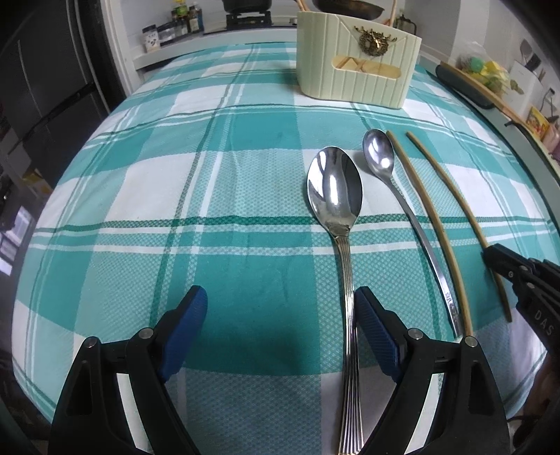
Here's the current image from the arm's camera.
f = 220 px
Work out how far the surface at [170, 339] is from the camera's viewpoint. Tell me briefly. Roughly 6.9 centimeters from the viewpoint.
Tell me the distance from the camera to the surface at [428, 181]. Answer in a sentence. Its depth is about 16.8 centimeters.
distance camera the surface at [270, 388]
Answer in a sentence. The surface at [270, 388] sits about 9.0 centimeters away.
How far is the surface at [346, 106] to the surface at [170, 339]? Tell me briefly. Roughly 29.8 centimeters in a straight line.
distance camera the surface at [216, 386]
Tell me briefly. 9.0 centimeters, roughly.
